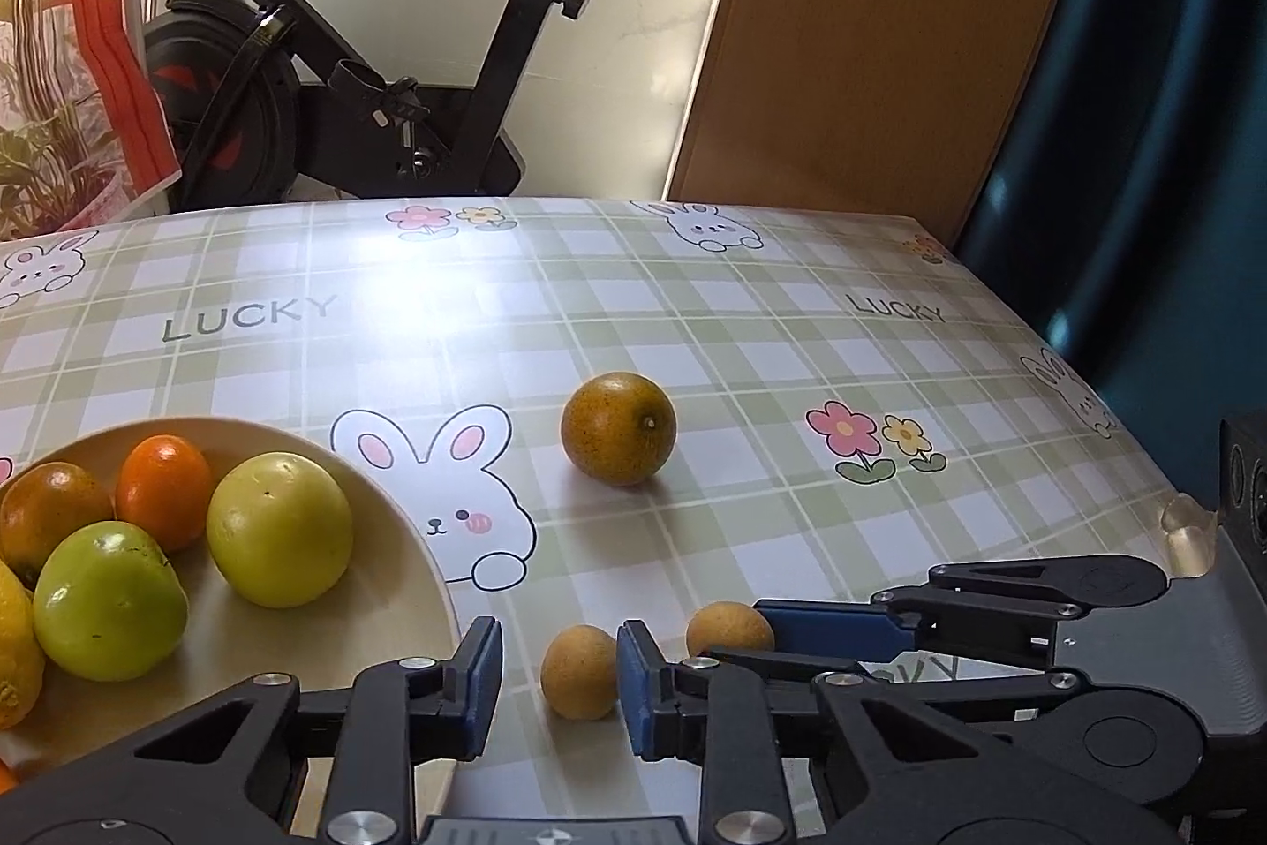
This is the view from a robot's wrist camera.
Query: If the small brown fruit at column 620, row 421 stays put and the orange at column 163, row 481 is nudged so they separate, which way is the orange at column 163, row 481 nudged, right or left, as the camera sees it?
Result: Left.
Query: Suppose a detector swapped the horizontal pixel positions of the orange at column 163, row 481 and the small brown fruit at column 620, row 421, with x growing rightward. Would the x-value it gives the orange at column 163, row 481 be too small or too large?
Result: Too large.
